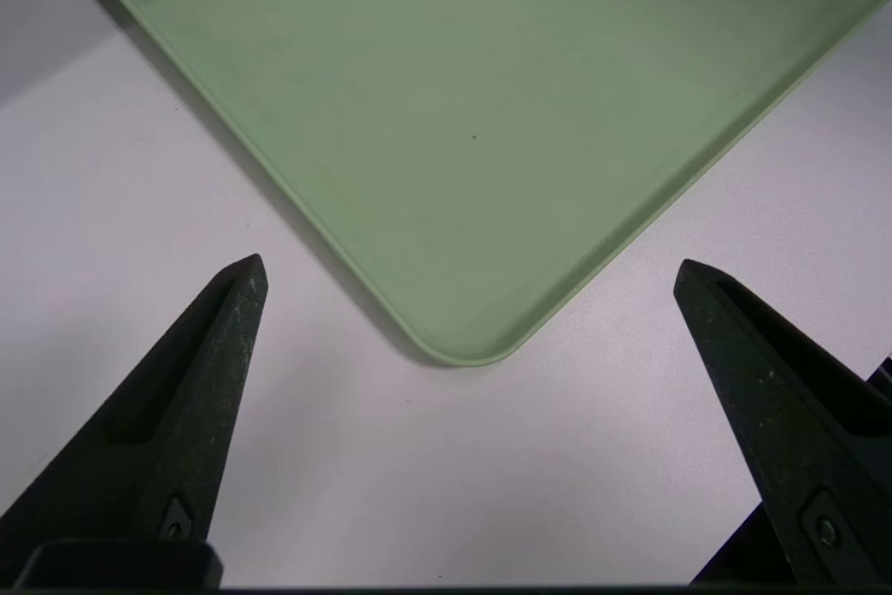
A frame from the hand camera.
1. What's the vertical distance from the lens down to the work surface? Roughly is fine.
The camera is at 250 millimeters.
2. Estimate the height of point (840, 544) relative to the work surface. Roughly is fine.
It's 182 millimeters up.
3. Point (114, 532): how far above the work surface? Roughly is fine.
Its height is 179 millimeters.
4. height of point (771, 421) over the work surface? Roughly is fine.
Its height is 169 millimeters.
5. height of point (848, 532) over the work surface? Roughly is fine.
Its height is 184 millimeters.
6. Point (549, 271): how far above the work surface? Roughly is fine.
It's 0 millimeters up.
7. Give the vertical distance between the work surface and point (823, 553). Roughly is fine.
It's 178 millimeters up.
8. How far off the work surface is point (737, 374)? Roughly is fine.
Its height is 161 millimeters.
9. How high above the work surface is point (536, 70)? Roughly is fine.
Its height is 0 millimeters.
